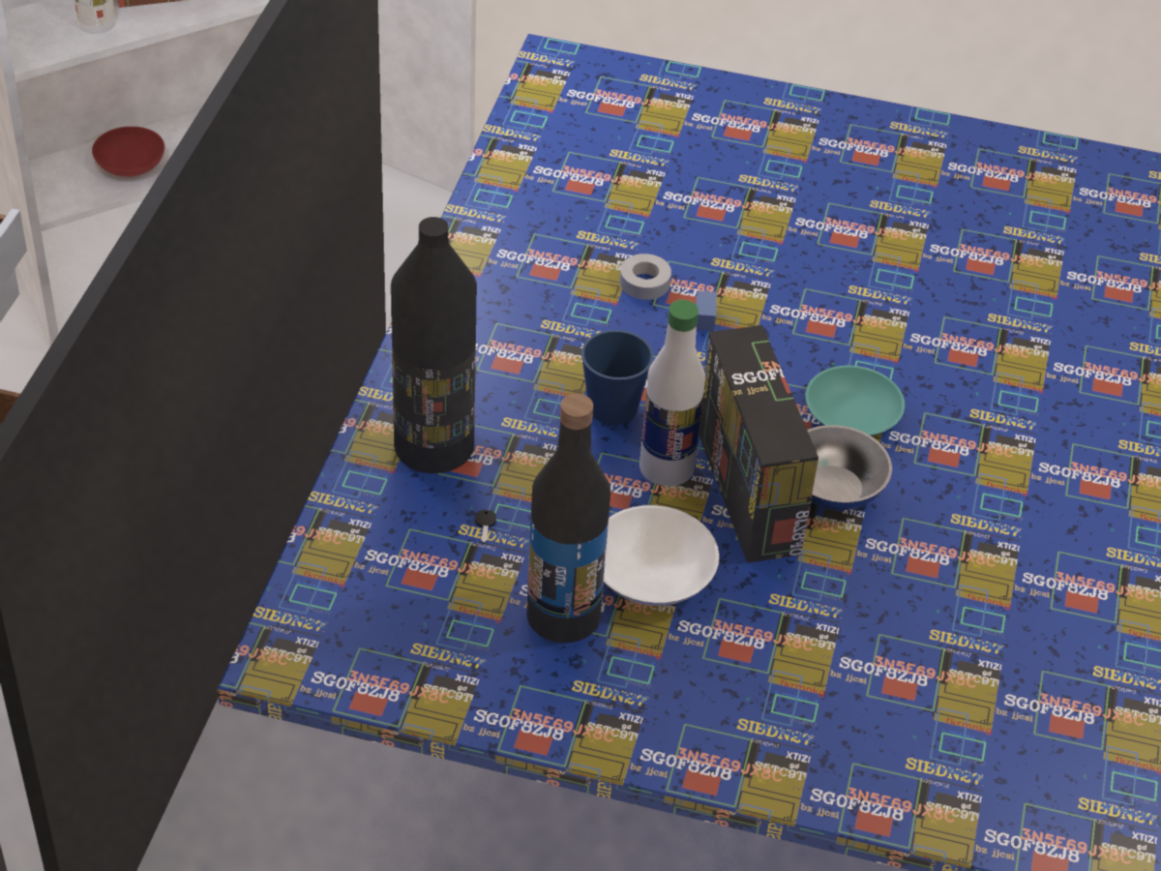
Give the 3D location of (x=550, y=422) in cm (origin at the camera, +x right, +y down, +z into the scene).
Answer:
(-3.3, -1.4, 240.5)

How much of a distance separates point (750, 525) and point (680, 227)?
53.9cm

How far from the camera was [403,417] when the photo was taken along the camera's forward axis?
2298 mm

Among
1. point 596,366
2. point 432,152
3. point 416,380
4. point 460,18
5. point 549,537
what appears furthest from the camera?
point 432,152

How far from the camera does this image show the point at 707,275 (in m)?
2.591

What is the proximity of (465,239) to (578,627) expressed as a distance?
24.84 inches

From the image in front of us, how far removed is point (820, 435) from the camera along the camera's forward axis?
2.366 meters

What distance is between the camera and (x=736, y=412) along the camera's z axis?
87.95 inches

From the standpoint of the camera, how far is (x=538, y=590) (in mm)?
2147

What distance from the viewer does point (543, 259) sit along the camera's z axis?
2596 mm

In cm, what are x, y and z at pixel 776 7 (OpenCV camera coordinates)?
(37.1, -81.1, 410.8)

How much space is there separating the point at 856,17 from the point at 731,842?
1.880 m

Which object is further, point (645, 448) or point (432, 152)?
point (432, 152)

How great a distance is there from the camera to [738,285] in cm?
258.0

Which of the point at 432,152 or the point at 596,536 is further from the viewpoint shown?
the point at 432,152

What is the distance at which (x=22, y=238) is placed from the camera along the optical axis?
9.714 ft

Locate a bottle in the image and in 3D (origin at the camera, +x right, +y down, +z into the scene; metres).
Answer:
(673, 402), at (0.097, -0.035, 2.255)

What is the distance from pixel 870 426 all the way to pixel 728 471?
211mm
